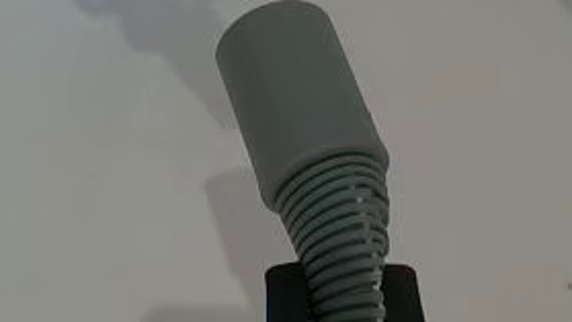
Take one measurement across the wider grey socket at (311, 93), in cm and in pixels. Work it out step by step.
Actual size ≈ 2.7 cm
Endpoints: (239, 118), (355, 78)
Apparent size = sqrt((355 - 239)^2 + (118 - 78)^2) = 123 px
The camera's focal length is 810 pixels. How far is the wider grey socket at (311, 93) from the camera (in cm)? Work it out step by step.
Distance = focal length * actual size / apparent size = 810 * 2.7 / 123 = 17.8 cm
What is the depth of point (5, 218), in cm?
32.2
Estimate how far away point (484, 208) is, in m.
0.394
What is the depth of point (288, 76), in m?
0.176
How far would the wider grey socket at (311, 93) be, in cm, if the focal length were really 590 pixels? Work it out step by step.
Distance = focal length * actual size / apparent size = 590 * 2.7 / 123 = 13.0 cm
